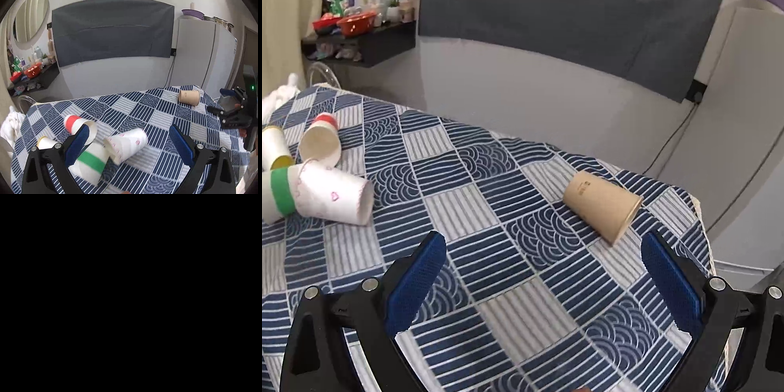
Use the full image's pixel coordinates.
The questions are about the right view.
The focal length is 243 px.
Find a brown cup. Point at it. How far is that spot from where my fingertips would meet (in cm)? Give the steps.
Where the fingertips would meet: pixel (542, 231), depth ≈ 12.9 cm
Brown cup: pixel (603, 205), depth ≈ 26.8 cm
Ahead = object depth - fingertip depth = 26.8 - 12.9 = 13.9 cm
Right of the fingertips ≈ 7.0 cm
Down from the fingertips ≈ 0.9 cm
Straight-line distance = √(ahead² + right² + down²) = √(13.9² + 7.0² + 0.9²) = 15.6 cm
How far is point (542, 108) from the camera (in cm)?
97.7
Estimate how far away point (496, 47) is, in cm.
85.8
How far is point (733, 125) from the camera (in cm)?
54.3
